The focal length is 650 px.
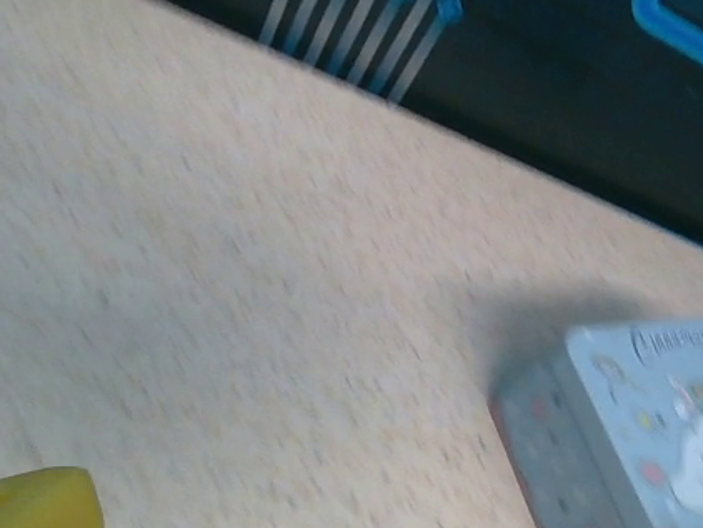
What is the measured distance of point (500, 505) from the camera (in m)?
0.340

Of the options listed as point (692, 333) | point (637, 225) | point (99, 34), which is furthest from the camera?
point (637, 225)

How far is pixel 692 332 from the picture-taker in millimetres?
374

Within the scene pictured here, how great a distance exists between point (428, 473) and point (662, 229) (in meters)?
0.421

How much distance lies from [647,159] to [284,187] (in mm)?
344

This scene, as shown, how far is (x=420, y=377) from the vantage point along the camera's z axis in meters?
0.369

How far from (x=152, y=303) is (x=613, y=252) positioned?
0.381m

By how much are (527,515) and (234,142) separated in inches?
11.10

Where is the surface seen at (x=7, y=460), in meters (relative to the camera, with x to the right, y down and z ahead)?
(-0.133, 0.076, 0.261)

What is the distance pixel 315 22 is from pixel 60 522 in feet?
1.490

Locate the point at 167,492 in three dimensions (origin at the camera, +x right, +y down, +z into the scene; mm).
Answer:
(-77, 96, 278)

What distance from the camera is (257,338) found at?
339 mm

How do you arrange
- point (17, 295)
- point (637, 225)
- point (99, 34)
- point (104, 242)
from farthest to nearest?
point (637, 225) > point (99, 34) > point (104, 242) > point (17, 295)

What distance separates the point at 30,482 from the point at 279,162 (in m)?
0.350

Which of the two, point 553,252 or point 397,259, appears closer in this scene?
point 397,259

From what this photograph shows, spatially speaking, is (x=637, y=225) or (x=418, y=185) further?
(x=637, y=225)

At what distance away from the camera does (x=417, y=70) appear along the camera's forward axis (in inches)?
20.17

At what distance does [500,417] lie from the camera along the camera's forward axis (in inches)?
14.44

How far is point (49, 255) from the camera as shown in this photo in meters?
0.320

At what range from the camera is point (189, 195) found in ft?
1.238

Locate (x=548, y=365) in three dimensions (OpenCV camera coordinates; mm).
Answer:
(104, 53, 332)

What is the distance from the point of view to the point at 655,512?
0.919 ft

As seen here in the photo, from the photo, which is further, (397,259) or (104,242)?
(397,259)
